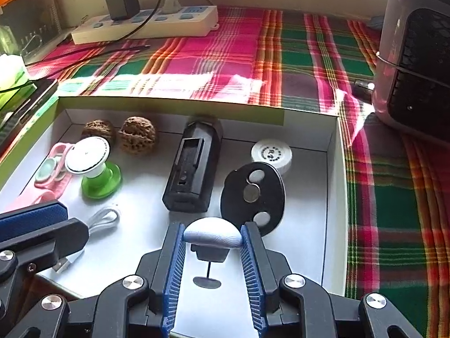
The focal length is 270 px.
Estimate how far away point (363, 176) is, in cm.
17.2
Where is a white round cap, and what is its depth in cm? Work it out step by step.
Pixel: (271, 151)
Endpoints: (254, 144), (291, 163)
Apparent span = √((291 − 254)² + (163 − 144)²) = 42 px
Real span ≈ 2.6 cm
Distance from the camera = focal length × real span ÷ apparent span = 270 × 2.6 ÷ 42 = 16.7 cm
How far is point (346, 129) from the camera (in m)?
0.204
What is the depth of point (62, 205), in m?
0.138
